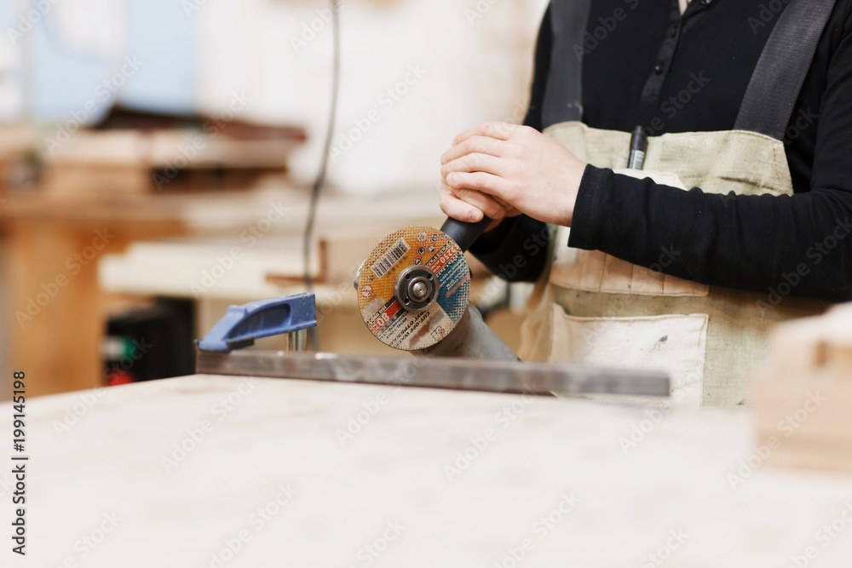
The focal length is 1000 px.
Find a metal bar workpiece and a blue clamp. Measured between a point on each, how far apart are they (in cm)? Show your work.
Metal bar workpiece: at (438, 373), depth: about 97.7 cm
Blue clamp: at (261, 322), depth: about 105.4 cm
Gap across the image: about 19.2 cm
Depth gap = 105.4 - 97.7 = 7.7 cm
Distance = sqrt(gap across the image^2 + depth gap^2) = sqrt(19.2^2 + 7.7^2) = 20.7 cm
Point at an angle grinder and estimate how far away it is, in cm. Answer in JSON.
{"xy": [426, 294], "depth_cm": 106.1}
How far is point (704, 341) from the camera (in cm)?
120.5
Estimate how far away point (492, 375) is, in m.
0.959
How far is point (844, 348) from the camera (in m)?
0.834
